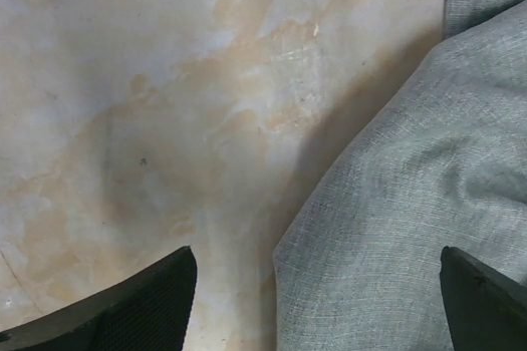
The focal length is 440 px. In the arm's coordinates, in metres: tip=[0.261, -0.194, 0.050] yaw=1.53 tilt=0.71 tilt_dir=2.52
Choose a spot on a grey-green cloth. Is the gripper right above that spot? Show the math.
Grey-green cloth: pixel (501, 166)
Where the gripper would land: (295, 238)
Error right in the picture ~ 0.095 m
Error up in the picture ~ 0.022 m
Picture right, in the arm's axes = (cos(yaw), sin(yaw)) = (cos(1.53), sin(1.53)) = (0.041, 0.999)
Picture up, in the arm's axes = (-sin(yaw), cos(yaw)) = (-0.999, 0.041)
Move = error right * picture right + error up * picture up = 0.095 * (0.041, 0.999) + 0.022 * (-0.999, 0.041) = (-0.018, 0.096) m
Goal = tip + move = (0.261, -0.194) + (-0.018, 0.096) = (0.243, -0.098) m
Length of the move = sqrt((-0.018)**2 + 0.096**2) = 0.098 m
Lined up (within 0.02 m)? 0.098 >= 0.02, so no
